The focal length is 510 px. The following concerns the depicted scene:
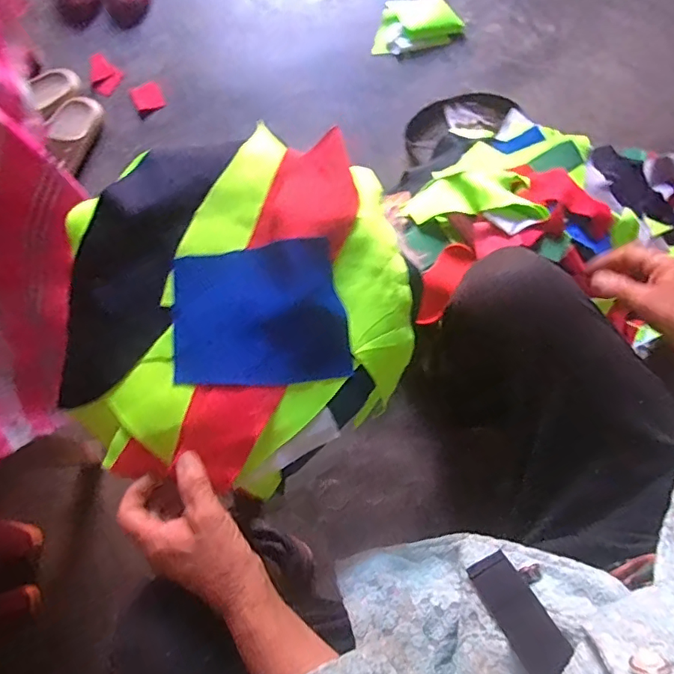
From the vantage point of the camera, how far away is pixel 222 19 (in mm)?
1061

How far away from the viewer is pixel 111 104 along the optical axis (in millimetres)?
991

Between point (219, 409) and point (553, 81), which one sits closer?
point (219, 409)

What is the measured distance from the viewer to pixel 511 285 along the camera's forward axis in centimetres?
47.2

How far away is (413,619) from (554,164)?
0.749 metres

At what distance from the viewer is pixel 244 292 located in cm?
44.7

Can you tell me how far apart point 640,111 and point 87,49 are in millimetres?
1100

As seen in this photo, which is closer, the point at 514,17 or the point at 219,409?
the point at 219,409

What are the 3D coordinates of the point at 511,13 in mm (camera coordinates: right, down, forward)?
(363, -671, 1070)

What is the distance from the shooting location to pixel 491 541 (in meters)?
0.419

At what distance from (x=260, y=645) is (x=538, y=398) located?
0.318m

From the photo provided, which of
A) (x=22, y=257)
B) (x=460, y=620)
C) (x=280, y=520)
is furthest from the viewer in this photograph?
(x=280, y=520)

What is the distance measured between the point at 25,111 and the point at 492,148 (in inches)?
27.30

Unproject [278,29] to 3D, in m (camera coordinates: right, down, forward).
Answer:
(-0.119, -0.628, 1.052)

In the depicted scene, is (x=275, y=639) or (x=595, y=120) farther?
(x=595, y=120)

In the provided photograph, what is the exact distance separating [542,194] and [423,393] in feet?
1.204

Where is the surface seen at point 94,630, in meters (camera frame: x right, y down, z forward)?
(-0.386, 0.468, 0.820)

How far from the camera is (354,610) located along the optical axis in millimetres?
423

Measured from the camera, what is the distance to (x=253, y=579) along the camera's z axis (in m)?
0.372

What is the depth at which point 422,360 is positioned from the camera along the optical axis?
82.9 centimetres

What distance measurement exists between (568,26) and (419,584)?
112.0 cm

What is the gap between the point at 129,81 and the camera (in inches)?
39.77

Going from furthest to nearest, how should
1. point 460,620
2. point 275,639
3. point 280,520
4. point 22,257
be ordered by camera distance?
1. point 280,520
2. point 22,257
3. point 460,620
4. point 275,639
